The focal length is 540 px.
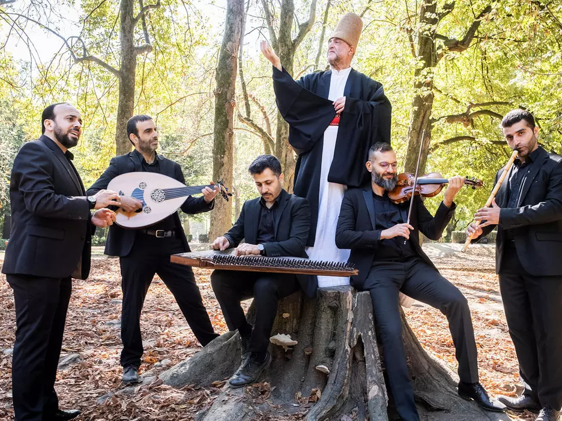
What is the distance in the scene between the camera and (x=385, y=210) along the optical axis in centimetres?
417

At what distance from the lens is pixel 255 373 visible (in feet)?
12.8

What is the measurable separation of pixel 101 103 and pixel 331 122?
1450 centimetres

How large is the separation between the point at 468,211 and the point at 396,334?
91.5 feet

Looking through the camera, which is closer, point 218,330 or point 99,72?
point 218,330

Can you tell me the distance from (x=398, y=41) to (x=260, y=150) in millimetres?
11042

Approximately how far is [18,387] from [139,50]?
10296mm

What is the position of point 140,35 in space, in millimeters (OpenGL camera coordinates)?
(-3816, 4774, -14973)

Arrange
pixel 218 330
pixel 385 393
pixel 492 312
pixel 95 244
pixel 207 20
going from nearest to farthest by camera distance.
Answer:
pixel 385 393 → pixel 218 330 → pixel 492 312 → pixel 207 20 → pixel 95 244

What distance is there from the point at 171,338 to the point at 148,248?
1.82m

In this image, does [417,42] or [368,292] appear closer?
[368,292]

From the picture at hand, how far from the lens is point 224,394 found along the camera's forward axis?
12.3ft

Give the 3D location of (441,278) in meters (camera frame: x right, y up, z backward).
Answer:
(1.16, -0.49, -3.87)

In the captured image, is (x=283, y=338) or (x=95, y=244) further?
(x=95, y=244)

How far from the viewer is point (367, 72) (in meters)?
16.7

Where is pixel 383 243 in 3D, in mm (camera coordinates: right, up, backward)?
(767, -248, -4016)

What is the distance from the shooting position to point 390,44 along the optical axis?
47.1ft

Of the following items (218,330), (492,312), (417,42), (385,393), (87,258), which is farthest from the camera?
(417,42)

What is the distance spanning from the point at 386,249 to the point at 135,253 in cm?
209

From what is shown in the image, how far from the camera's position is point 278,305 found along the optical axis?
13.4 feet

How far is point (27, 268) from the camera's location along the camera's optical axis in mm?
3702

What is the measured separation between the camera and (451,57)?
43.3ft

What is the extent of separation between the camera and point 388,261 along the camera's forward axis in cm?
400
